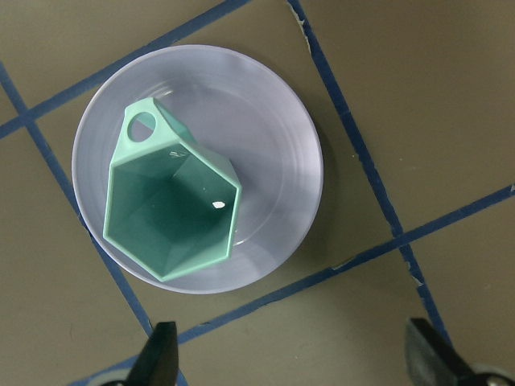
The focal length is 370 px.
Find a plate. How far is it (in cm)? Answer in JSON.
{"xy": [240, 110], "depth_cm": 30.7}
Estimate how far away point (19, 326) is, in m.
0.352
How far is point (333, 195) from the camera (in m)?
0.321
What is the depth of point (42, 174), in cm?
32.6
